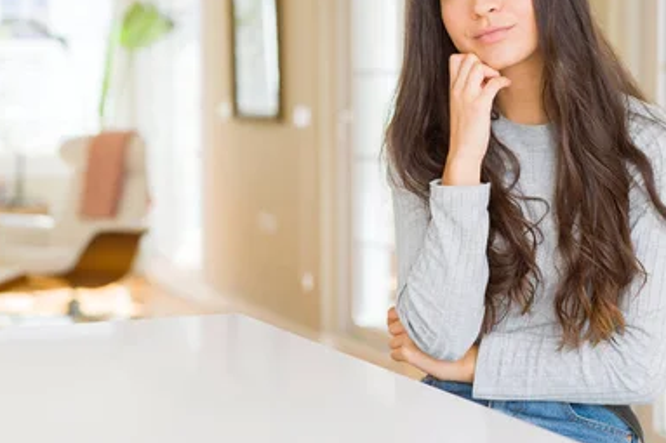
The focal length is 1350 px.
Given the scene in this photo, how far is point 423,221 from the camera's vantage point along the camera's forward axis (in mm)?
1731

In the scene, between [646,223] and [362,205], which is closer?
[646,223]

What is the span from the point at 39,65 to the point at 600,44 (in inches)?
315

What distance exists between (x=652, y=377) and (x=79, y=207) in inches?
232

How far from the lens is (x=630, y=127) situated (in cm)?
163

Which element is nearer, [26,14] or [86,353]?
[86,353]

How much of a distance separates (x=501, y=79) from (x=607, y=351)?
35 cm

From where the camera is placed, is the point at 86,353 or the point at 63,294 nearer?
the point at 86,353

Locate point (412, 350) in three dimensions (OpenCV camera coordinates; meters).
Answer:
(0.10, 0.16, 1.65)

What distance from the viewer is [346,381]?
1.31 m

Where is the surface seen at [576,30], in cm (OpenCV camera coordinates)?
(29, -23, 163)

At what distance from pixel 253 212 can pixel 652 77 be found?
3.44 metres

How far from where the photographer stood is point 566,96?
162cm

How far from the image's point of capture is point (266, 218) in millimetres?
6888

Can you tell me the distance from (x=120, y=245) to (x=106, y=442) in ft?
18.6

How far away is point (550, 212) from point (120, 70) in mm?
7913

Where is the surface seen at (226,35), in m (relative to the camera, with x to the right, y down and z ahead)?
(-0.57, -1.00, 7.28)

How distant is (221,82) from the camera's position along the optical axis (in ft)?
24.5

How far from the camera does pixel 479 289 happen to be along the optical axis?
1.60 metres

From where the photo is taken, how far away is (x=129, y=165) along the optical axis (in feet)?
23.2

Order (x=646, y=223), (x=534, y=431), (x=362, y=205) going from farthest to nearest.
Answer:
(x=362, y=205), (x=646, y=223), (x=534, y=431)

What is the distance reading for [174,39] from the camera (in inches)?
340

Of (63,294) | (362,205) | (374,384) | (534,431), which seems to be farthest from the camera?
(63,294)
